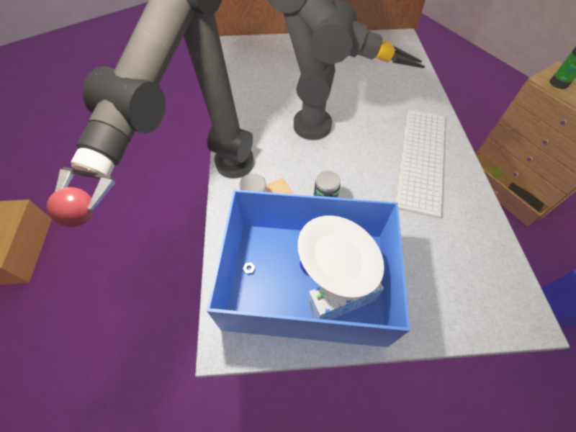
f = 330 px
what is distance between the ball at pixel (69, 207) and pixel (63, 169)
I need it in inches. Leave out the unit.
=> 3.9
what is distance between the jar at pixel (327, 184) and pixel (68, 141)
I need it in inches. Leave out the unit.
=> 88.9
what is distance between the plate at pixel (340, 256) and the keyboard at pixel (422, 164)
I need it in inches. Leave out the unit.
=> 19.7
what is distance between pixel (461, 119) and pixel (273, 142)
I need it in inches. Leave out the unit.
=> 77.4
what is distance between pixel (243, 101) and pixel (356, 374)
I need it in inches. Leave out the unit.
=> 51.9
